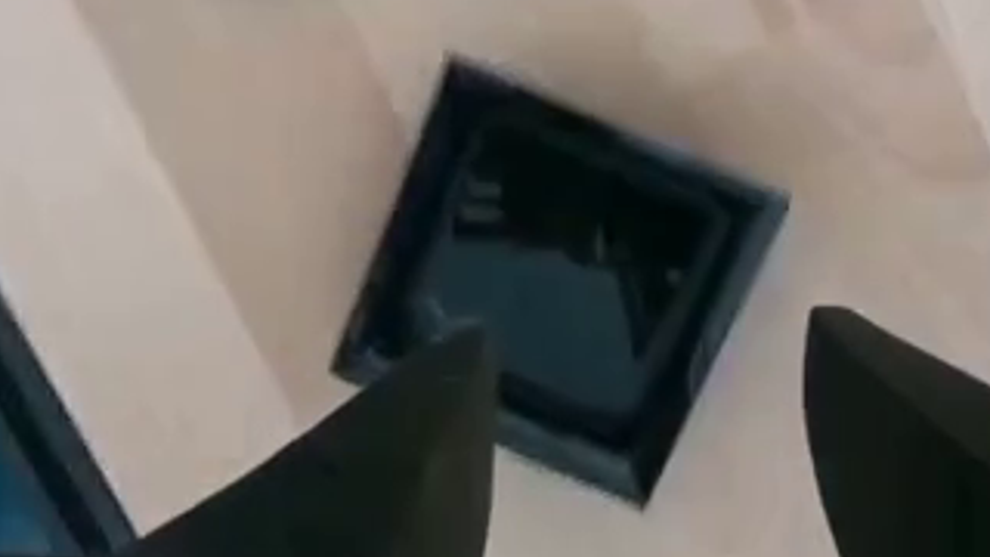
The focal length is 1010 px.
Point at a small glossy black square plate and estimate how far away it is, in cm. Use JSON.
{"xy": [564, 273], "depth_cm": 17.8}
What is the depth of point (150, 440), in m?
0.20
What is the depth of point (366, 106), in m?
0.19
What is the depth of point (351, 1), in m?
0.18
